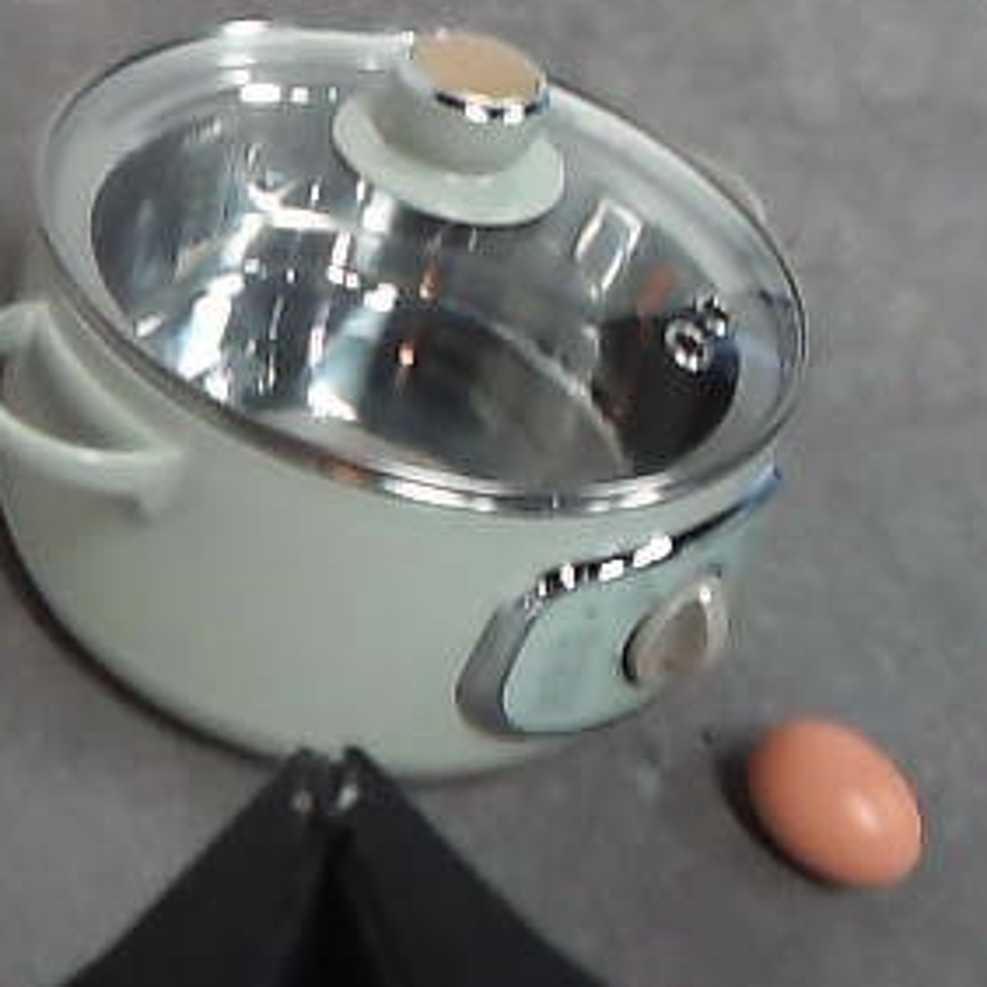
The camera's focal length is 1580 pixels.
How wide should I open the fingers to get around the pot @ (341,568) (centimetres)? 21.1 cm
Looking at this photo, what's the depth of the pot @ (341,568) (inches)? 16.3 in
